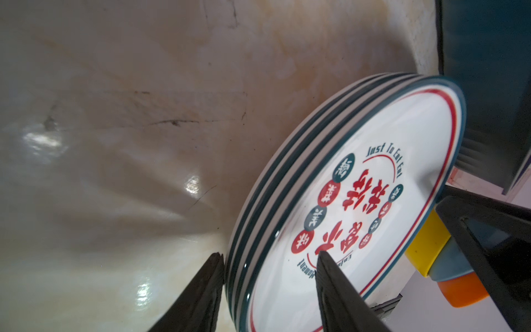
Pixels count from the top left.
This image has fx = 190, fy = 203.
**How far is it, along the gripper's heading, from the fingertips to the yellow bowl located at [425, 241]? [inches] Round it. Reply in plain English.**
Approx. 4 inches.

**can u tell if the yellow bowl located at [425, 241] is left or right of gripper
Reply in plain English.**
The yellow bowl located at [425, 241]? right.

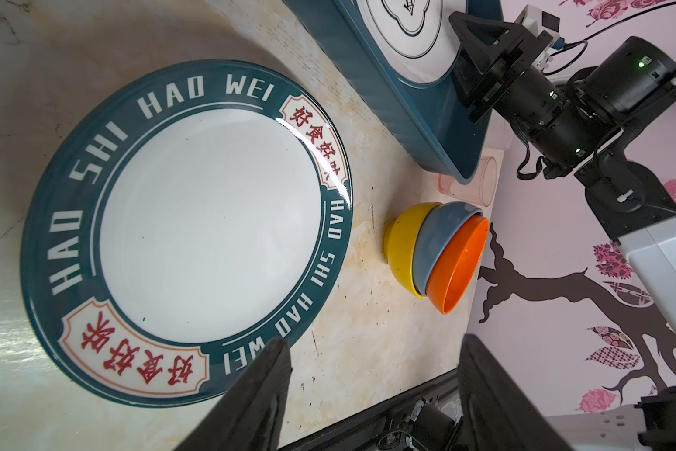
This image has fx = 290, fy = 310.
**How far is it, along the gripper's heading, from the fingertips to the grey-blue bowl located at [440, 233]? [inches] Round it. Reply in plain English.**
Approx. 8 inches.

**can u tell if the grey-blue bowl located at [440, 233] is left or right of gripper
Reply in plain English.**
The grey-blue bowl located at [440, 233]? right.

